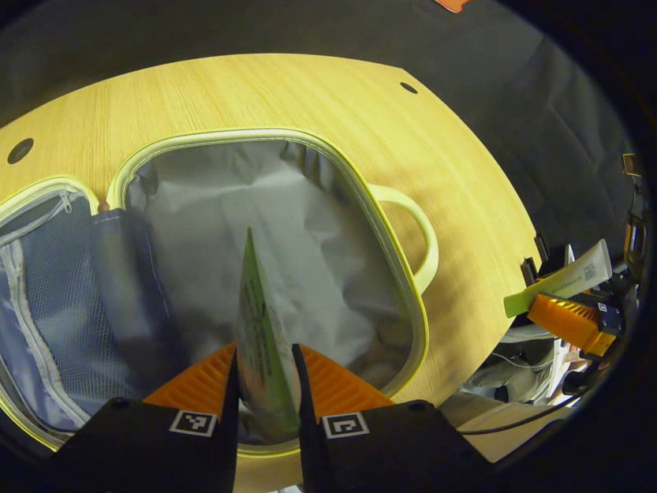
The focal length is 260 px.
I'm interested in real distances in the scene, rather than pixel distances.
[INFO] point <228, 94> / point <412, 413> distance: 44.6 cm
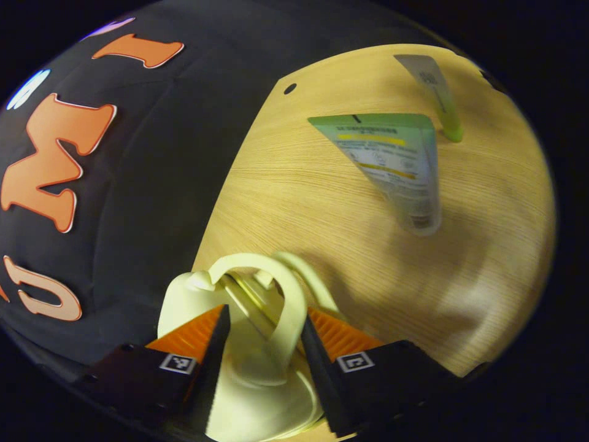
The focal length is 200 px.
[INFO] point <151, 212> / point <173, 84> distance: 40.2 cm
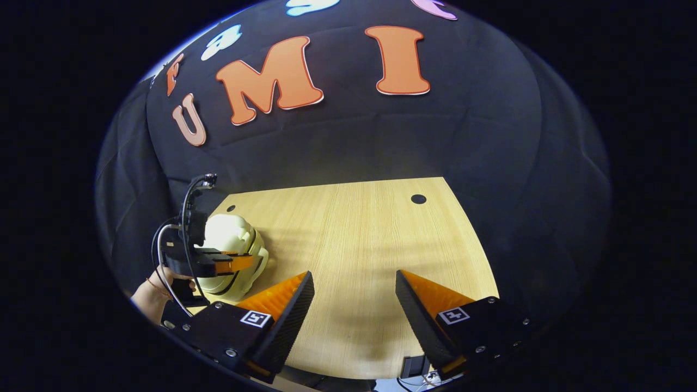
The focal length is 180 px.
[INFO] point <450, 239> / point <468, 110> distance: 48.2 cm
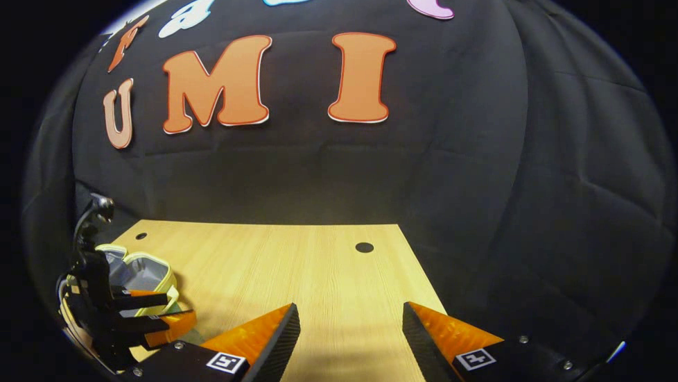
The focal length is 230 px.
[INFO] point <283, 159> / point <497, 193> distance: 64.6 cm
